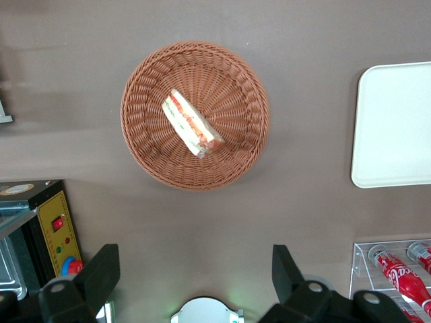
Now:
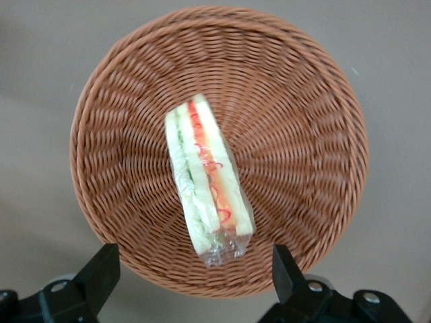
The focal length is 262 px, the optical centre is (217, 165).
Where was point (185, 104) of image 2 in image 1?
[169, 96]
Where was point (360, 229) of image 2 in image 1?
[288, 126]
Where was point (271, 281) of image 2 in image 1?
[244, 167]
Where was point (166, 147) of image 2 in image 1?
[168, 121]
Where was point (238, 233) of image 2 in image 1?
[208, 141]
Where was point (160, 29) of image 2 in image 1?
[143, 68]
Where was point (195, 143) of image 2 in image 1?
[179, 112]
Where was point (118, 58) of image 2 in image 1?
[130, 88]
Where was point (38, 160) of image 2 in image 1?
[109, 155]
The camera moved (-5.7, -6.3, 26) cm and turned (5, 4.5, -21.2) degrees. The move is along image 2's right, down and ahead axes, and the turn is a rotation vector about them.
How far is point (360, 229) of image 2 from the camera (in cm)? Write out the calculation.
Match in image 1: (288, 126)
Lens distortion: small
With the camera's turn undone = (288, 126) rotated by (-5, -4.5, 21.2) degrees = (271, 173)
Disparity in x = 271 - 360 = -89 px
Pixels from centre = 271 - 217 = 54 px
Depth = (focal length * move right - pixels from centre * move ahead) / disparity = (262 * (-5.7) - 54 * 26) / (-89) = (-1493.4 - 1404) / (-89) = -2897.4 / (-89) = 32.6 cm
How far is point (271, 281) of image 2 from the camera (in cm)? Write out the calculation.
Match in image 1: (244, 167)
Lens distortion: small
With the camera's turn undone = (244, 167) rotated by (-5, -4.5, 21.2) degrees = (217, 195)
Disparity in y = 195 - 281 = -86 px
Pixels from centre = 195 - 165 = 30 px
Depth = (focal length * move down - pixels from centre * move ahead) / disparity = (262 * (-6.3) - 30 * 26) / (-86) = (-1650.6 - 780) / (-86) = -2430.6 / (-86) = 28.3 cm
